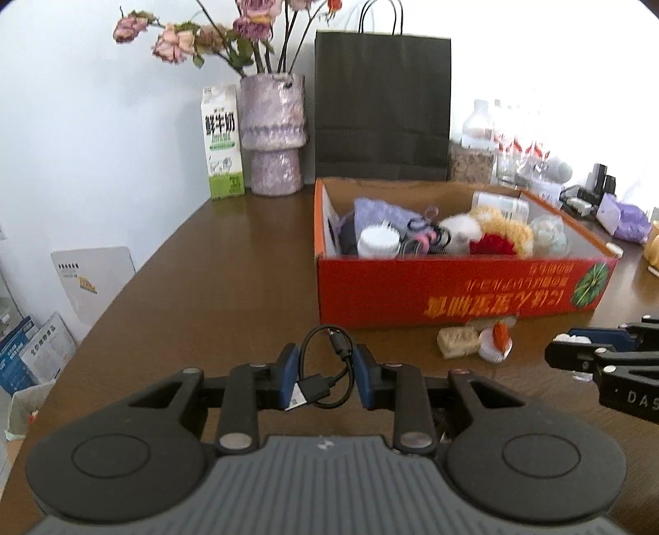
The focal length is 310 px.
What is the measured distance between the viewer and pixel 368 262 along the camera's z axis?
21.6 cm

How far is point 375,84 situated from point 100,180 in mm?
759

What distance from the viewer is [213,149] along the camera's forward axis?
54.6cm

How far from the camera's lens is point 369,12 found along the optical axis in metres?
0.467

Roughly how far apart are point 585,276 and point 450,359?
17.6 centimetres

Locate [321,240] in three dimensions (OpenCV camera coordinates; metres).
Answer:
(-0.004, -0.027, 0.240)

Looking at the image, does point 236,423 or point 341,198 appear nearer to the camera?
point 236,423

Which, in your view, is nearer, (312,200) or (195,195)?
(312,200)

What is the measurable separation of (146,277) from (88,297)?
0.846 metres

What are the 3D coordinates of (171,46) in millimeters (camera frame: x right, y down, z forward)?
(-242, -358, 333)

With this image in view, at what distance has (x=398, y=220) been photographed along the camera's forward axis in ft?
1.119

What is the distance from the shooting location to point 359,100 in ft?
1.608

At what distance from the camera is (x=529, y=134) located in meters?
0.550

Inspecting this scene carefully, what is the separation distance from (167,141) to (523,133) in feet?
2.782

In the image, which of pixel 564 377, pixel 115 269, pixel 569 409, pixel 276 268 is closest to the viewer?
pixel 569 409

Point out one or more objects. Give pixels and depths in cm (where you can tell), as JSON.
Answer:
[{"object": "red cardboard box", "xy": [453, 288], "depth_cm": 23.1}, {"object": "black paper bag", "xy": [381, 107], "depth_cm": 49.4}, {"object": "milk carton", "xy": [223, 144], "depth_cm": 54.5}, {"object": "coiled black USB cable", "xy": [325, 371]}]

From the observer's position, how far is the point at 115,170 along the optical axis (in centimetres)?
65.5

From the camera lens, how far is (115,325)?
263mm
